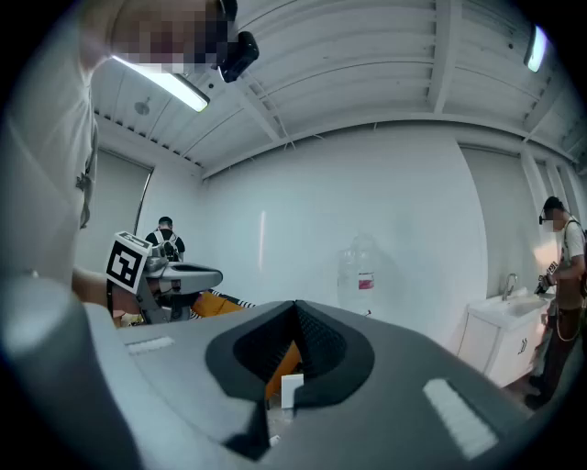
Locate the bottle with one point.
[359, 274]
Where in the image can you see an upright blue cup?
Not in frame.
